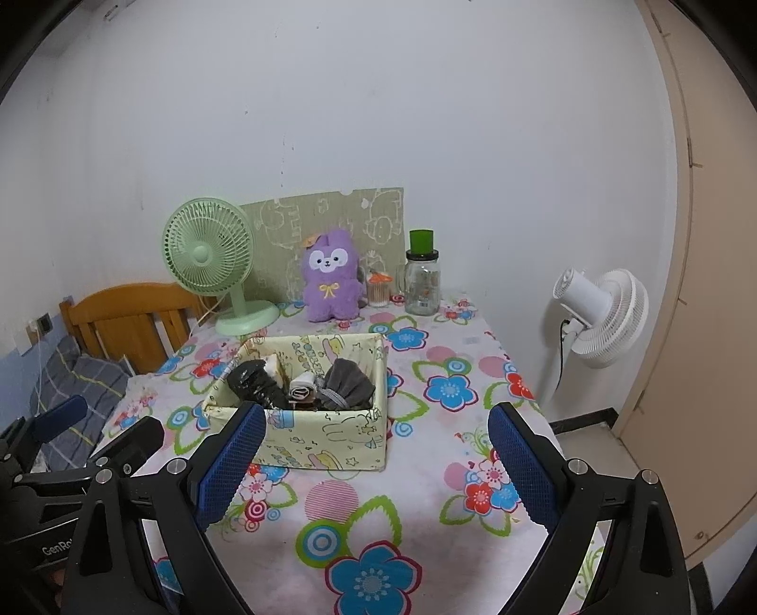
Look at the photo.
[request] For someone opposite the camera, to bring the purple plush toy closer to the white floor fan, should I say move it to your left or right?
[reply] Left.
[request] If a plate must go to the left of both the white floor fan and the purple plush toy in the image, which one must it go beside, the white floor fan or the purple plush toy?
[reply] The purple plush toy.
